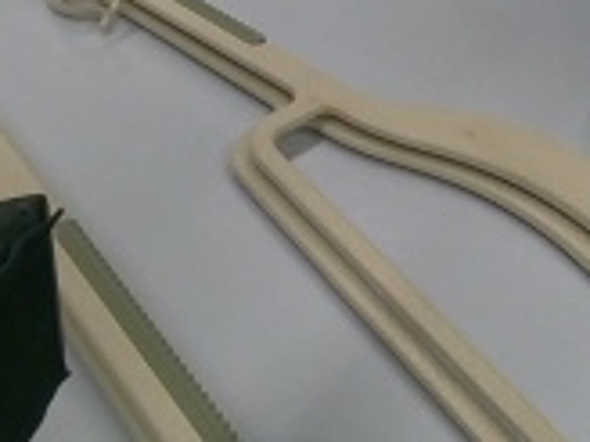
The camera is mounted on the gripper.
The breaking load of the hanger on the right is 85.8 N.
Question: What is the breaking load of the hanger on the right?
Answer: 85.8 N

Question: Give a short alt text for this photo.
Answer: Beige plastic hangers on a pale surface

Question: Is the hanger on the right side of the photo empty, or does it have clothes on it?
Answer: Empty

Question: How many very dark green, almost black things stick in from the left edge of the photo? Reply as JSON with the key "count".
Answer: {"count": 1}

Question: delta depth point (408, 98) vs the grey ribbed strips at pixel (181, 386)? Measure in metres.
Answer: Approx. 0.059 m

